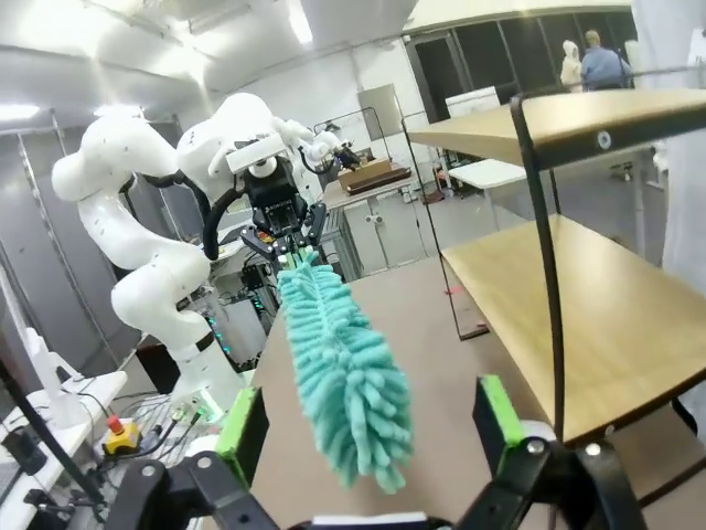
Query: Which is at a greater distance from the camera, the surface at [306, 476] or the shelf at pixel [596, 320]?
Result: The surface at [306, 476]
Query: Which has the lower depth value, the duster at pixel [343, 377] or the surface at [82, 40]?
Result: The duster at pixel [343, 377]
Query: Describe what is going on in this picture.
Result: A white robot arm with a black gripper is holding a fluffy teal duster, which hangs down toward the camera above a brownish surface. To the right is a wooden shelf unit with a black metal frame, and green and black gripper fingers show along the bottom edge. The setting looks like a lab or workshop, with two people in the far background.
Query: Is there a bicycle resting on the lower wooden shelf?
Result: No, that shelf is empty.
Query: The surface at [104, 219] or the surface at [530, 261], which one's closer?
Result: The surface at [530, 261]
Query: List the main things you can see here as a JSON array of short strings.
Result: ["white robot arm", "black gripper", "teal duster", "wooden shelf with black frame", "green and black gripper fingers", "red and yellow button", "cables", "ceiling lights", "people in the background"]
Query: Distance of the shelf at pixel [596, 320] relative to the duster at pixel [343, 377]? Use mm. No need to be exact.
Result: 235mm
